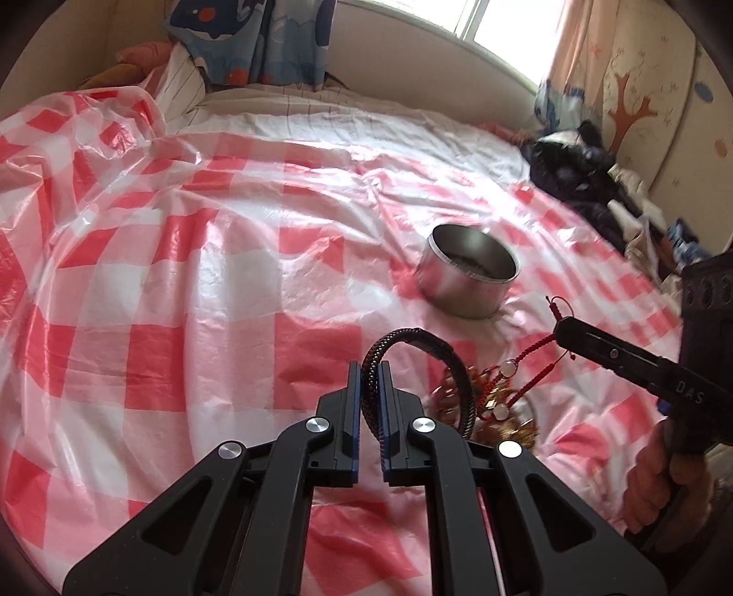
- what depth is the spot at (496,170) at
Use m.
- ~0.722 m
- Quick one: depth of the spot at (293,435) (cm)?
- ~7.4 cm
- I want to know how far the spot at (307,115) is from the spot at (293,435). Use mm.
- ~734 mm
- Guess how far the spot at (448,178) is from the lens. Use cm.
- ~52.3 cm
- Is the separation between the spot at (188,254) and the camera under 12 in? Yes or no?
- Yes
